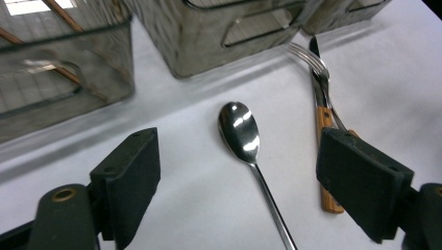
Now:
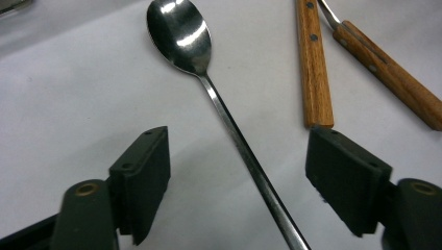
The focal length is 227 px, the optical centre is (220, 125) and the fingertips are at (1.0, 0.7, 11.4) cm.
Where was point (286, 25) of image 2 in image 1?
[308, 126]
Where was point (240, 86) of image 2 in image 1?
[278, 174]
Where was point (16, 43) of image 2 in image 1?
[119, 127]
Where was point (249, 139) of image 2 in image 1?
[284, 216]
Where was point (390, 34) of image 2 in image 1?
[378, 137]
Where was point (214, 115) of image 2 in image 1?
[260, 196]
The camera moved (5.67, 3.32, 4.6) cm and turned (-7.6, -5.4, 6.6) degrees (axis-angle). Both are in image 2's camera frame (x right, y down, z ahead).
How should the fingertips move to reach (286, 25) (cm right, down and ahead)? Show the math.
Same point in image 1: (308, 126)
Lens distortion: small
Corrected for the turn = (308, 126) rotated by (7.6, 5.4, -6.6) degrees = (333, 83)
Shift in y = 83 - 25 = 58 px
Pixels from centre = 83 - 125 = -42 px
Depth = (focal length · move down - pixels from centre · move ahead) / shift = (227 · 3.32 - (-42) · 4.6) / 58 = (753.64 - (-193.2)) / 58 = 946.84 / 58 = 16.3 cm
Right of the camera = (x - centre x) · depth / focal length = (286 - 220) · 16.3 / 227 = 4.7 cm
Down from the camera = (y - centre y) · depth / focal length = (25 - 125) · 16.3 / 227 = -7.2 cm
Offset = (right, down, depth) - fingertips = (4.7, -7.2, 16.3) - (1.0, 0.7, 11.4) = (3.7, -7.9, 4.9) cm
Would closing now pinch that exact spot? no
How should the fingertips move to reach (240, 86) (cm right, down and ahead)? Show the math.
Same point in image 1: (278, 174)
Lens distortion: small
Corrected for the turn = (278, 174) rotated by (7.6, 5.4, -6.6) degrees = (304, 136)
Shift in x = 304 - 240 = 64 px
Pixels from centre = 304 - 220 = 84 px
Depth = (focal length · move right - pixels from centre · move ahead) / shift = (227 · 5.67 - 84 · 4.6) / 64 = (1287.09 - 386.4) / 64 = 900.69 / 64 = 14.1 cm
Right of the camera = (x - centre x) · depth / focal length = (240 - 220) · 14.1 / 227 = 1.2 cm
Down from the camera = (y - centre y) · depth / focal length = (86 - 125) · 14.1 / 227 = -2.4 cm
Offset = (right, down, depth) - fingertips = (1.2, -2.4, 14.1) - (1.0, 0.7, 11.4) = (0.2, -3.1, 2.7) cm
Would closing now pinch that exact spot? no
